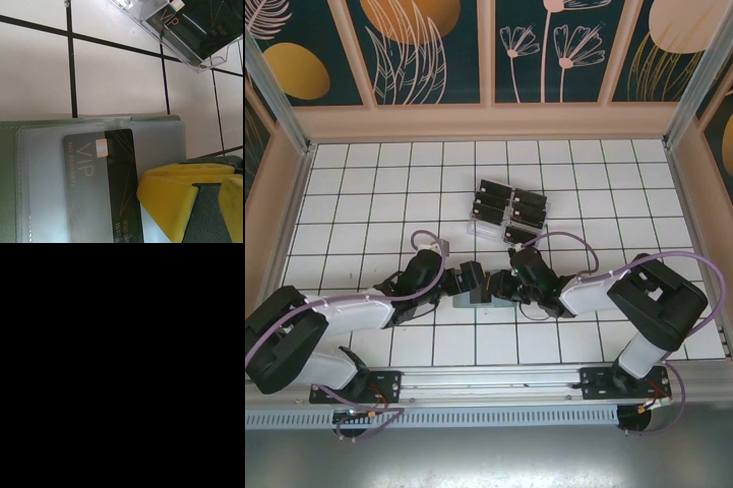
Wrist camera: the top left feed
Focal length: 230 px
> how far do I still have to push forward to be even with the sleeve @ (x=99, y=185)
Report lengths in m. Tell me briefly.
That'd be 0.032m.
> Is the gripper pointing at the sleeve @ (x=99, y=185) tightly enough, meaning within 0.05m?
Yes.
